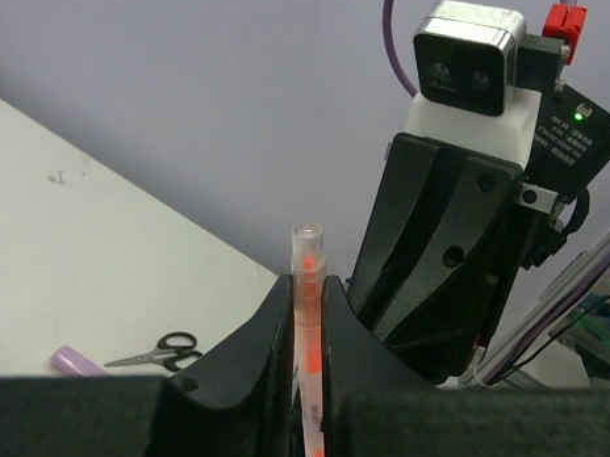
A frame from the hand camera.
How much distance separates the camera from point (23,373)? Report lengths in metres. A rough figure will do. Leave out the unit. 0.52
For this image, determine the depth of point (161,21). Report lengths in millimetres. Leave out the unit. 777
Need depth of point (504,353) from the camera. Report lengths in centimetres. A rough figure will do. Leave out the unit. 81
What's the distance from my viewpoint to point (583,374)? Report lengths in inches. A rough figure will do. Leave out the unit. 44
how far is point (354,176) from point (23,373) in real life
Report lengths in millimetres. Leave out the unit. 501
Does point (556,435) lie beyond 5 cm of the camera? no
